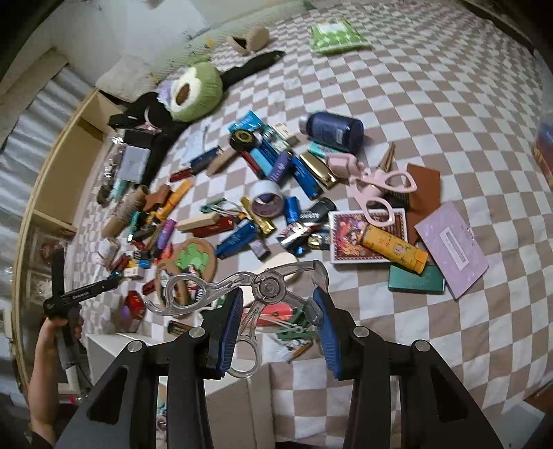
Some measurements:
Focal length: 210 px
<question>Camera-to-pixel [136, 185] range? [metres] Digits only.</question>
<answer>0.48</answer>
<question>Estimate depth: pixel [290, 88]. [metres] Digits only.</question>
<answer>0.38</answer>
<question>I need to know: is pixel [123, 148] nearer the camera than pixel [354, 132] is? True or false?</question>
<answer>false</answer>
